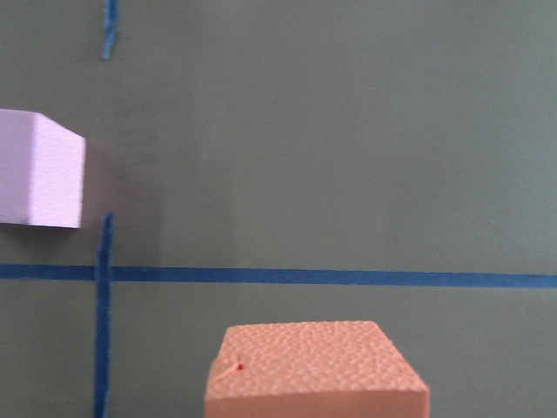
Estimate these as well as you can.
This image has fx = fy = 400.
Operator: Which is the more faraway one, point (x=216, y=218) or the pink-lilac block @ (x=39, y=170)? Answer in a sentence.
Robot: Point (x=216, y=218), it's more distant.
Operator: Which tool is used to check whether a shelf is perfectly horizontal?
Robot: A spirit level
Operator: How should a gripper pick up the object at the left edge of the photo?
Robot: Gently, by two opposite sides
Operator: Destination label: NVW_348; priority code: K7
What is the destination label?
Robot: NVW_348
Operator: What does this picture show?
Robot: An orange block and a pink-lilac block sit on a grey surface marked with blue lines.
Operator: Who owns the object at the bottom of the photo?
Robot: The photo can't tell me who owns it.
